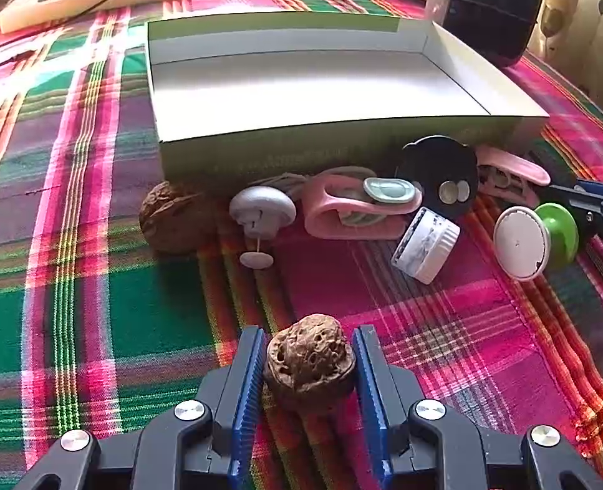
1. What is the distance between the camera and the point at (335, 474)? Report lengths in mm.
104 mm.
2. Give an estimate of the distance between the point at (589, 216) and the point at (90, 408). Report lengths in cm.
23.3 cm.
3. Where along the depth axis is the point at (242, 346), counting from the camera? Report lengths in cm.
10.3 cm.
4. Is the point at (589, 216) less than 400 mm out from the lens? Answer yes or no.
Yes.
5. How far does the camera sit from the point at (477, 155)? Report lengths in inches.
7.4 in.
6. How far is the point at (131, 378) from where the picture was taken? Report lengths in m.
0.114 m.
